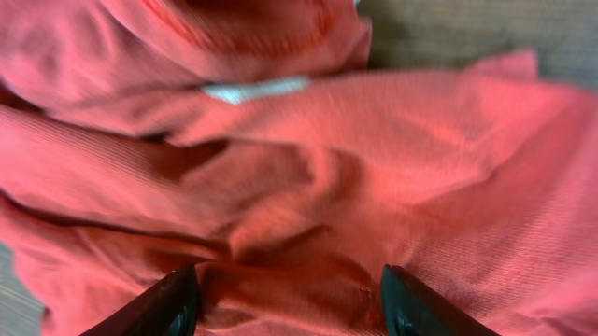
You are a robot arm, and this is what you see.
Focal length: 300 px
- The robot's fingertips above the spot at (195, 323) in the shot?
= yes
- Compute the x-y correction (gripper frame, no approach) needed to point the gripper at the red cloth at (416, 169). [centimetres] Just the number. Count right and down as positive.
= [+3.6, -3.3]
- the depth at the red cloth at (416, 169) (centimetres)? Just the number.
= 8.9
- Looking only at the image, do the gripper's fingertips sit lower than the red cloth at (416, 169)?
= yes
